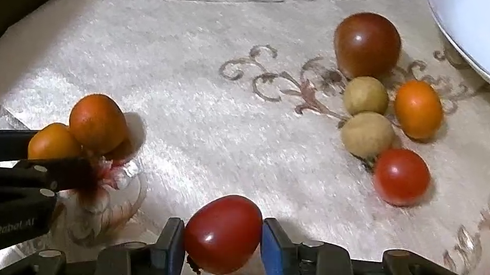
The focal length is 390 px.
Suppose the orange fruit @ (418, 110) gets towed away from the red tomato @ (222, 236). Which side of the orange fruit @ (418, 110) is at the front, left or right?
right
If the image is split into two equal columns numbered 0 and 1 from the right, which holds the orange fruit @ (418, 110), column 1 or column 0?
column 0
